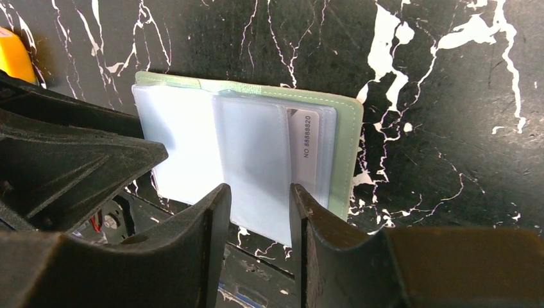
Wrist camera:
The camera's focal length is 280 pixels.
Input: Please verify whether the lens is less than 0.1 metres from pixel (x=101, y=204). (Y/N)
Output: N
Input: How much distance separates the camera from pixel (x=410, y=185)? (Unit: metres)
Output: 0.148 metres
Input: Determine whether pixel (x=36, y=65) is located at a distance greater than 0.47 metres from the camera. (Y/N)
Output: N
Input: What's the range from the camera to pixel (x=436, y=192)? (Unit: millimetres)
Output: 144 millimetres
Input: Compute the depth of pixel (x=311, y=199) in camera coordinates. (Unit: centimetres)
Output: 11.7 centimetres
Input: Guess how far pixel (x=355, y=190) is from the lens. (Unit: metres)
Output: 0.164 metres
